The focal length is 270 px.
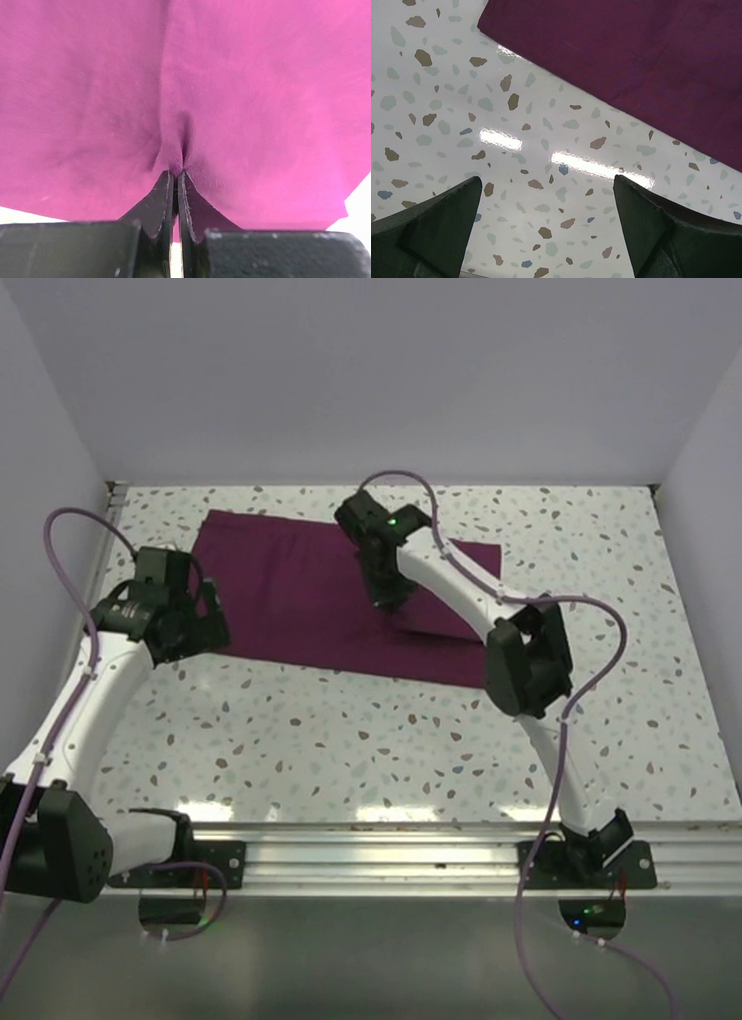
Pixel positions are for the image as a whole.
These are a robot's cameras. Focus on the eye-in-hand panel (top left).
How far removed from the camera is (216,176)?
0.697ft

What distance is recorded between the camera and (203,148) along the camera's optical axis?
199 millimetres

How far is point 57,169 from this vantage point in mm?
202

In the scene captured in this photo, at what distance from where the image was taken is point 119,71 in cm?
17.2

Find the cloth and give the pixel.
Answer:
[93, 80]

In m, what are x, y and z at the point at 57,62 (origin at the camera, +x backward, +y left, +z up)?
(-0.165, 0.080, 0.048)

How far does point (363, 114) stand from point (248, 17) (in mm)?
126

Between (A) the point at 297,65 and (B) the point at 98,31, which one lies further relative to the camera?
(A) the point at 297,65

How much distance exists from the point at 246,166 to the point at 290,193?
5.5 cm

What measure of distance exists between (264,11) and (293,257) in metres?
0.167

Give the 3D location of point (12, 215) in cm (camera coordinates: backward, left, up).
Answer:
(-21.7, 14.6, -6.5)

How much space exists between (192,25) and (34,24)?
9.3cm

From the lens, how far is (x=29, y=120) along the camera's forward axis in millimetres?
179

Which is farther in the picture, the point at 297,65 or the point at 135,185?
the point at 135,185

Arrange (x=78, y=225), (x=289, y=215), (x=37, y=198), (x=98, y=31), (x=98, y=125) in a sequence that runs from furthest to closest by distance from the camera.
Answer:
(x=289, y=215) → (x=37, y=198) → (x=98, y=125) → (x=98, y=31) → (x=78, y=225)

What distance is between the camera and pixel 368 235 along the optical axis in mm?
295

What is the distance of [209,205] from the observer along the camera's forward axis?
93 millimetres

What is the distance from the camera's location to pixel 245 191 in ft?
0.742
